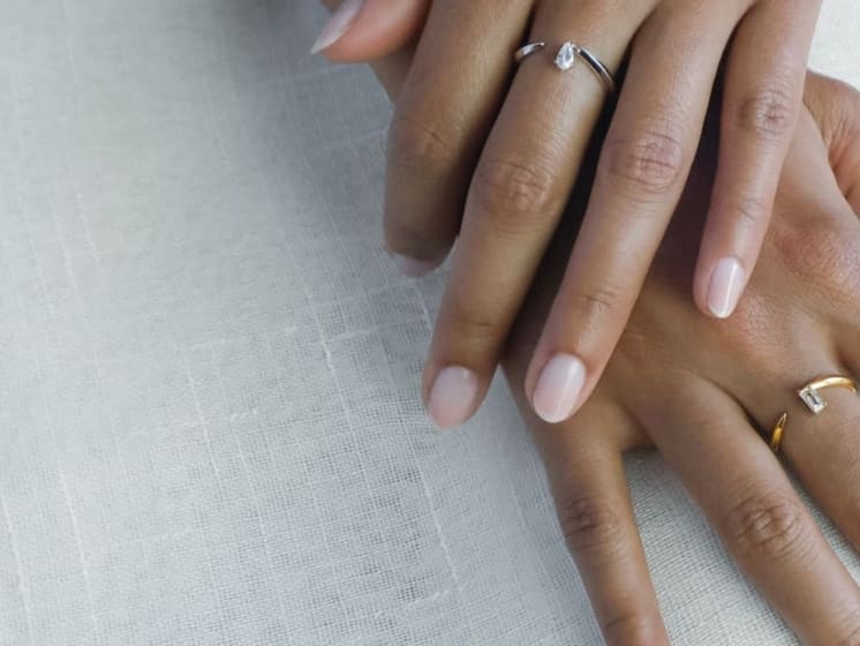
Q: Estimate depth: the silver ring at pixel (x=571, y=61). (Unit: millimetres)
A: 361
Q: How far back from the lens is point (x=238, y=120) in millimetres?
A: 397
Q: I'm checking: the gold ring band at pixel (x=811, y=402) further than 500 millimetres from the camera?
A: No.
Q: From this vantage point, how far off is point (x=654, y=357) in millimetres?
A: 363
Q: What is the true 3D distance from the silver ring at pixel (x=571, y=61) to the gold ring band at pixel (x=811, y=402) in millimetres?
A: 81
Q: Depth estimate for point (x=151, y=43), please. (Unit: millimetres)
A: 400
